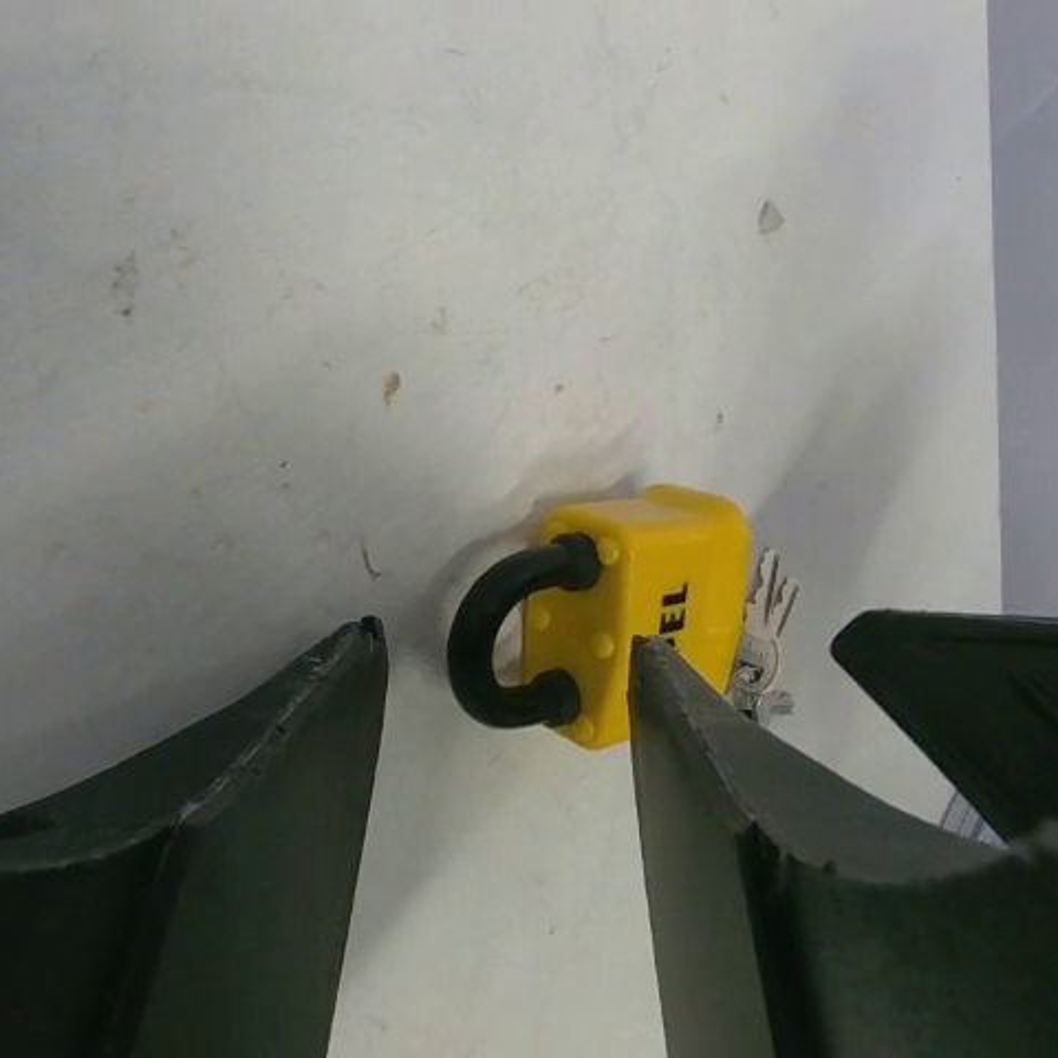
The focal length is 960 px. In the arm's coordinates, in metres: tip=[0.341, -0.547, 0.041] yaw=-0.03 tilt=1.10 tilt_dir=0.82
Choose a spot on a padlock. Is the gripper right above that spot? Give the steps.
Padlock: at (627, 571)
Going straight down, the gripper lands at: (463, 640)
Gap right in the picture ≈ 0.027 m
Gap up in the picture ≈ 0.009 m
Picture right, in the arm's axes = (cos(yaw), sin(yaw)) = (cos(-0.03), sin(-0.03)) = (1.000, -0.030)
Picture up, in the arm's axes = (-sin(yaw), cos(yaw)) = (0.030, 1.000)
Move = gap right × picture right + gap up × picture up = 0.027 × (1.000, -0.030) + 0.009 × (0.030, 1.000) = (0.027, 0.008) m
Target = tip + move = (0.341, -0.547) + (0.027, 0.008) = (0.368, -0.539) m
Distance to move = √(0.027² + 0.008²) = 0.028 m
Lined up (within 0.02 m)? 0.028 ≥ 0.02, so no
